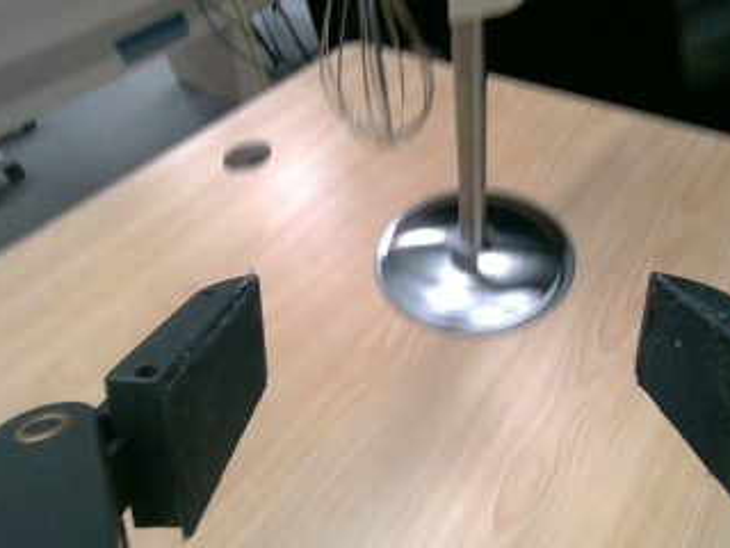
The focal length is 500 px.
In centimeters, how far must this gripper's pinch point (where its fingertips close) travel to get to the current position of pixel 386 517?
18.8

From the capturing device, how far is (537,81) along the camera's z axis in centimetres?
129.2

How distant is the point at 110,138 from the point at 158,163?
143.3 centimetres

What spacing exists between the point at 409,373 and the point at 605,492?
127mm

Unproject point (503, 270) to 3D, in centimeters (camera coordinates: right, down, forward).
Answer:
(9.8, -0.2, 34.5)

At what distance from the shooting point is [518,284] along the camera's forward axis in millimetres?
337

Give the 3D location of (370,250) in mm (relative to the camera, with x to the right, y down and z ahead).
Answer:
(5, -19, 390)

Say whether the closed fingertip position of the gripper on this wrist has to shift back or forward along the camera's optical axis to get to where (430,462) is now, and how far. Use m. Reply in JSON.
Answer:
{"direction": "forward", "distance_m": 0.160}

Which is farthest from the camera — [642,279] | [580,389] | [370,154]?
[370,154]

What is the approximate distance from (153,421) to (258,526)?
233 mm

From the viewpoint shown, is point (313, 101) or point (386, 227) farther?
point (313, 101)

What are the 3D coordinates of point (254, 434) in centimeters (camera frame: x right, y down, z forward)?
(-6.6, 9.7, 30.3)

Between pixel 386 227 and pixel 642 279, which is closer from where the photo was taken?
pixel 642 279

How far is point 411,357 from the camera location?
0.32 meters

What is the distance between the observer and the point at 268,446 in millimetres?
296

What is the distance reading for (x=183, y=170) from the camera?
508 millimetres

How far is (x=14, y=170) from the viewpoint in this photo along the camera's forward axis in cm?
163.9

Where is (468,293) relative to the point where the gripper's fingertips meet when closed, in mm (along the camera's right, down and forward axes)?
(54, 6, 225)

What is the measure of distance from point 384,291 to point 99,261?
0.25 m

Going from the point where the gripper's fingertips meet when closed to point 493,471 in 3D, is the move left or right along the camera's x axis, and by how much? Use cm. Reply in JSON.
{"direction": "right", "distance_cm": 5.2}

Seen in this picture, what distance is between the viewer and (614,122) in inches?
17.81

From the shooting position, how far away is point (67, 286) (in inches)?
16.44

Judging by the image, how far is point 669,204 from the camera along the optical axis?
372mm

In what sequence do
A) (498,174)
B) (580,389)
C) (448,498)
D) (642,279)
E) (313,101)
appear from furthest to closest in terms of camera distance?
1. (313,101)
2. (498,174)
3. (642,279)
4. (580,389)
5. (448,498)

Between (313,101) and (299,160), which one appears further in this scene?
(313,101)

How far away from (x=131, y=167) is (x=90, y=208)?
49.01 inches

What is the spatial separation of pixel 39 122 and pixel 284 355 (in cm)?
203.5
